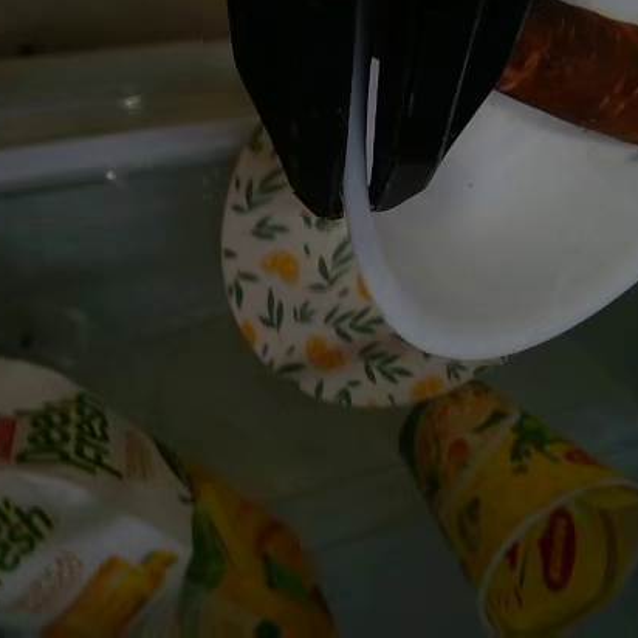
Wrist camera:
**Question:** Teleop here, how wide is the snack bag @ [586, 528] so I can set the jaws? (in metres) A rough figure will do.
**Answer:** 0.05 metres, roughly.

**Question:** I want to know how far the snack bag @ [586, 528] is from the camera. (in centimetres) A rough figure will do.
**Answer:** The snack bag @ [586, 528] sits about 21 centimetres away.

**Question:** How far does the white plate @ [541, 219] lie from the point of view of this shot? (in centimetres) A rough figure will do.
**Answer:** The camera is 15 centimetres from the white plate @ [541, 219].

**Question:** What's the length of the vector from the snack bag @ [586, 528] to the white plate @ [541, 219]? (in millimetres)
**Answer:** approx 119 millimetres

